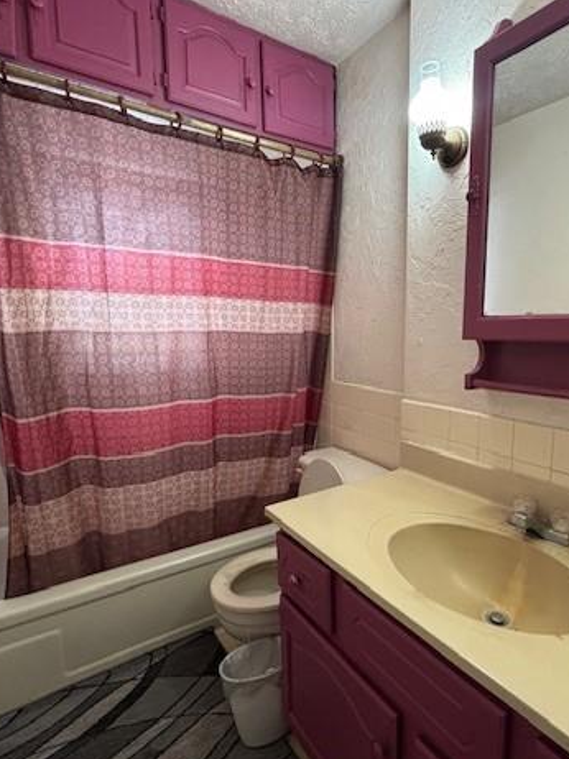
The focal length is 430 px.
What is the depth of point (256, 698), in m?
1.277
